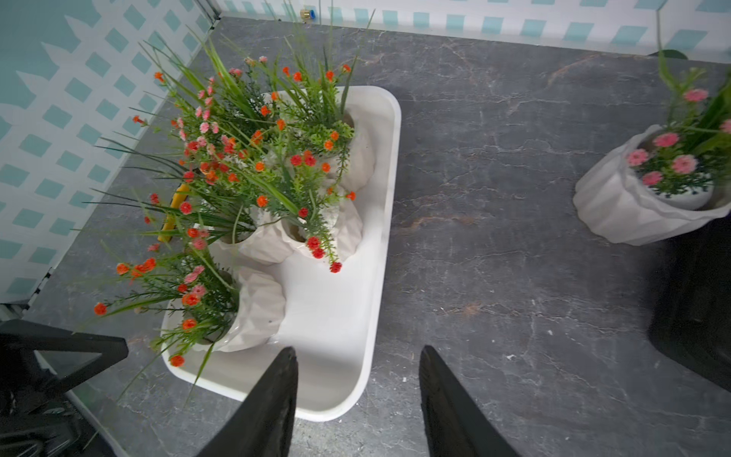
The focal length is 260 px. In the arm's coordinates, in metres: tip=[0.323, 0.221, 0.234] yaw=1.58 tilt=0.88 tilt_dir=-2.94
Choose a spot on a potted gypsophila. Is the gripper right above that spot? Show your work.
Potted gypsophila: at (653, 191)
Going straight down, the gripper lands at: (404, 348)
Error right in the picture ≈ 0.220 m
Error up in the picture ≈ 0.119 m
Picture right, in the arm's axes = (cos(yaw), sin(yaw)) = (cos(1.58), sin(1.58)) = (-0.009, 1.000)
Picture up, in the arm's axes = (-sin(yaw), cos(yaw)) = (-1.000, -0.009)
Move = error right × picture right + error up × picture up = 0.220 × (-0.009, 1.000) + 0.119 × (-1.000, -0.009) = (-0.121, 0.219) m
Target = tip + move = (0.323, 0.221) + (-0.121, 0.219) = (0.202, 0.440) m
Distance to move = √((-0.121)² + 0.219²) = 0.250 m
Lined up (within 0.02 m)? 0.250 ≥ 0.02, so no
